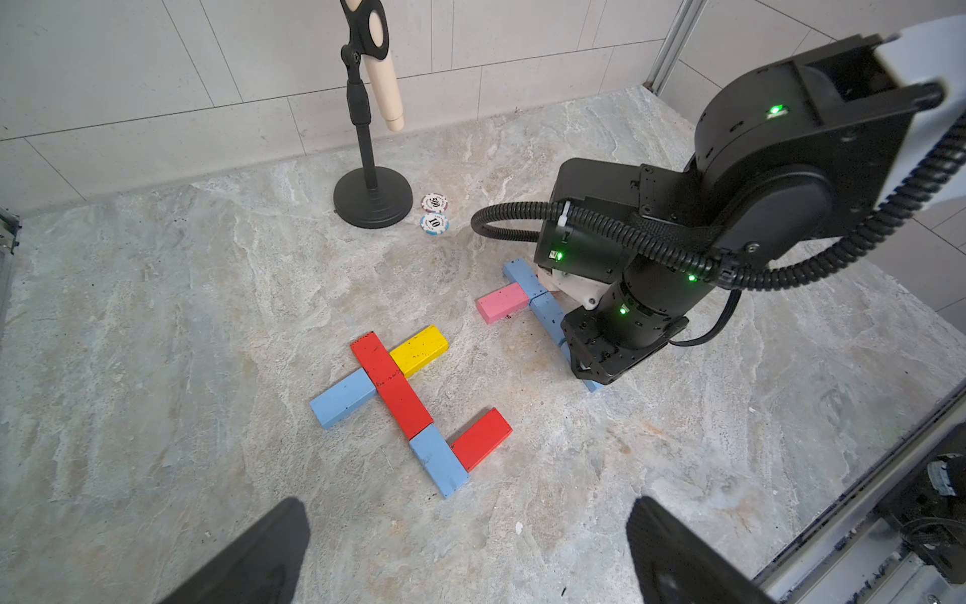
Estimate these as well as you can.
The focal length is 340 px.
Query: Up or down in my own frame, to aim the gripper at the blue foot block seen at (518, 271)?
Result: You'd move down.
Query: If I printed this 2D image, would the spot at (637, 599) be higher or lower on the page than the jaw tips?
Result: The spot at (637, 599) is lower in the 2D image.
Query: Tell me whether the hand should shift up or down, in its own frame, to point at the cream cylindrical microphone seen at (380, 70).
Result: Move the gripper up.
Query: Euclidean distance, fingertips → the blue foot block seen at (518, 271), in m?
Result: Distance is 0.370m.
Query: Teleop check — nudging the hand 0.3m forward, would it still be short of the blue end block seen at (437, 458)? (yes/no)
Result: No.
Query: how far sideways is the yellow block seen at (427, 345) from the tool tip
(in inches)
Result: Estimate: 1.8in to the left.
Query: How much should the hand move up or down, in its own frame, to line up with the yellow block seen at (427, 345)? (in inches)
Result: For the arm to point straight at the yellow block seen at (427, 345), its up/down shift in the gripper's frame is 4.4in down.
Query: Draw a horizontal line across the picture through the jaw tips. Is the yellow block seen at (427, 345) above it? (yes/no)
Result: Yes.
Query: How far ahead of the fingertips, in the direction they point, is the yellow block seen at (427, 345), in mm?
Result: 263mm or so.
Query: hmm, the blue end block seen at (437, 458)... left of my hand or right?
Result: I'm going with left.
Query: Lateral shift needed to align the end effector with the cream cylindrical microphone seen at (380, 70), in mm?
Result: Around 103mm to the left.
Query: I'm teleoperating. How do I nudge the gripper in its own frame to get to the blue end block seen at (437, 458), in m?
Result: It's 0.030m to the left, 0.170m down and 0.166m forward.
